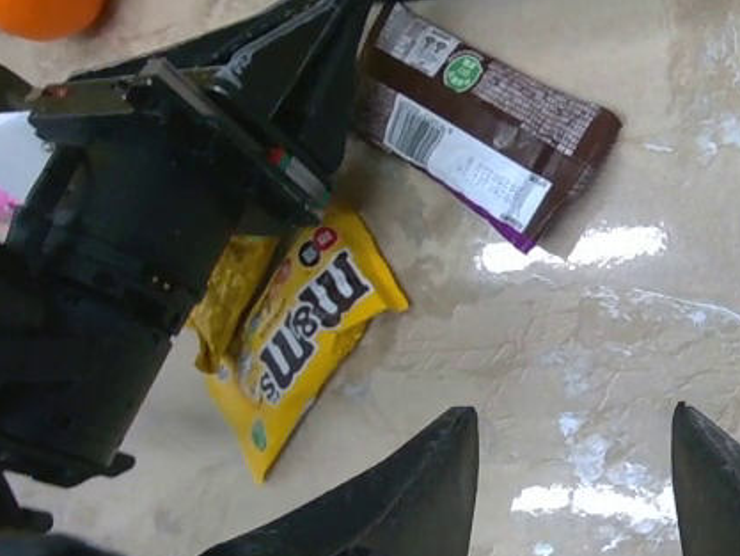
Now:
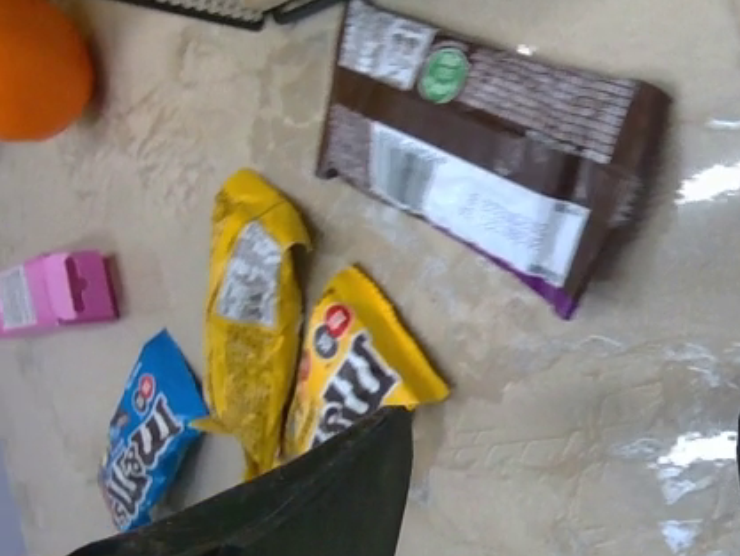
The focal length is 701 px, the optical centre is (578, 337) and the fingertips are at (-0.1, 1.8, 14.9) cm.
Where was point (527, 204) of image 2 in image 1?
[510, 171]
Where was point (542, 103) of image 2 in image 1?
[533, 107]
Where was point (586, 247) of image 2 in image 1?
[545, 208]
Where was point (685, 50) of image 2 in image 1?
[635, 96]
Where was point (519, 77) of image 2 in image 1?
[520, 86]
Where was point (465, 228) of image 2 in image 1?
[459, 180]
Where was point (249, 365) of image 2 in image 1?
[228, 266]
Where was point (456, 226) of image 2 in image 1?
[452, 178]
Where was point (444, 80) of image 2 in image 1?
[463, 76]
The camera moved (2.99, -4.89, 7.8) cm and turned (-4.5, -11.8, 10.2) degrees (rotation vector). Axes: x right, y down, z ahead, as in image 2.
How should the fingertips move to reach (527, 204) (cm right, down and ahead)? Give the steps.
Match in image 1: (510, 171)
Lens distortion: small
Corrected for the turn = (510, 171) rotated by (4.5, 11.8, -10.2) degrees = (620, 114)
Disparity in x = 620 - 527 = 93 px
Pixels from centre = 620 - 578 = 42 px
Depth = (focal length * move right - pixels from centre * move ahead) / disparity = (701 * 2.99 - 42 * 7.8) / 93 = (2095.99 - 327.6) / 93 = 1768.39 / 93 = 19.0 cm
Right of the camera = (x - centre x) * depth / focal length = (527 - 578) * 19.0 / 701 = -1.4 cm
Down from the camera = (y - centre y) * depth / focal length = (204 - 337) * 19.0 / 701 = -3.6 cm
Offset = (right, down, depth) - fingertips = (-1.4, -3.6, 19.0) - (-0.1, 1.8, 14.9) = (-1.3, -5.4, 4.1) cm
Between the fingers? no
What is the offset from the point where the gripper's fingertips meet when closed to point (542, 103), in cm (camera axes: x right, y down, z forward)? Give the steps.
Match in image 1: (533, 107)
Lens distortion: small
Corrected for the turn = (533, 107) rotated by (4.5, 11.8, -10.2) degrees = (632, 43)
Disparity in x = 632 - 542 = 90 px
Pixels from centre = 632 - 578 = 54 px
Depth = (focal length * move right - pixels from centre * move ahead) / disparity = (701 * 2.99 - 54 * 7.8) / 90 = (2095.99 - 421.2) / 90 = 1674.79 / 90 = 18.6 cm
Right of the camera = (x - centre x) * depth / focal length = (542 - 578) * 18.6 / 701 = -1.0 cm
Down from the camera = (y - centre y) * depth / focal length = (103 - 337) * 18.6 / 701 = -6.2 cm
Offset = (right, down, depth) - fingertips = (-1.0, -6.2, 18.6) - (-0.1, 1.8, 14.9) = (-0.9, -8.0, 3.7) cm
Between the fingers? no
